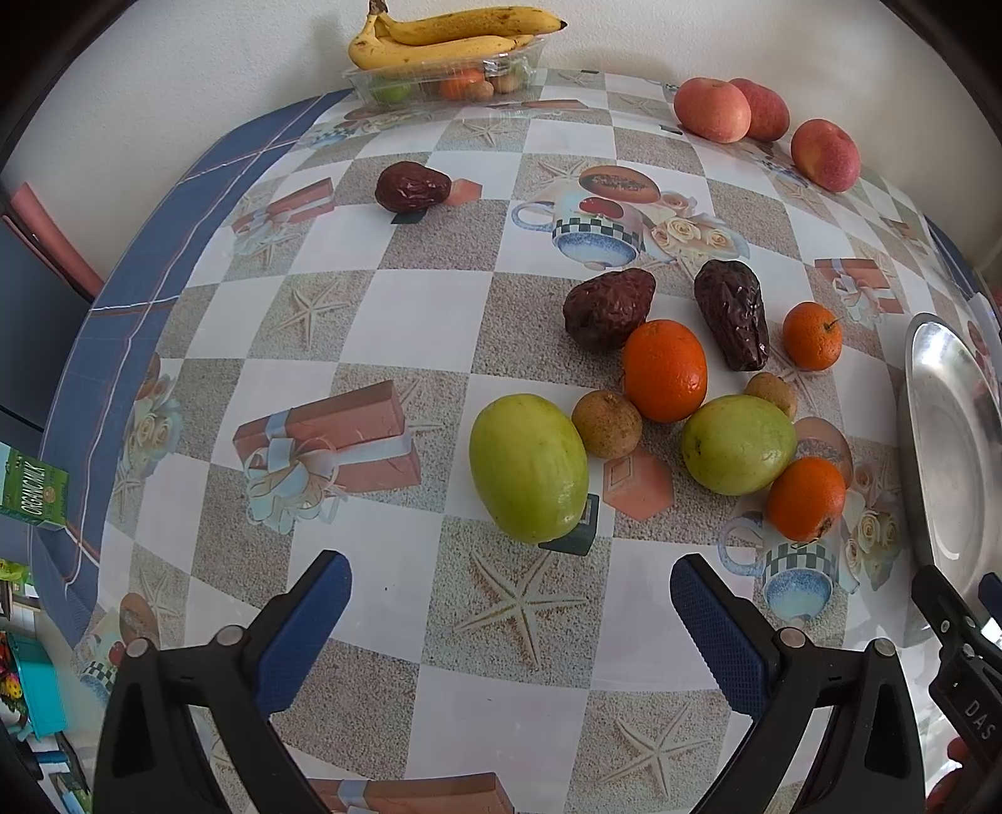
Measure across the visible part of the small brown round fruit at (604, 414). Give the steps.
Actual span ≈ 2.6 cm
Edges: (593, 391), (624, 456)
Span in pixels = √((624 - 593)² + (456 - 391)²) = 72 px
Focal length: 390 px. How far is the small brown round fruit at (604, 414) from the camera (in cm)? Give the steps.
Depth = focal length × actual span / span in pixels = 390 × 2.6 / 72 = 14.1 cm
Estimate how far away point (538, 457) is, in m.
0.114
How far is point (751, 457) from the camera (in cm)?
11.4
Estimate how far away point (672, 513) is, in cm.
14.1
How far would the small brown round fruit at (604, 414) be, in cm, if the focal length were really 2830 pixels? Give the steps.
Depth = focal length × actual span / span in pixels = 2830 × 2.6 / 72 = 102.2 cm
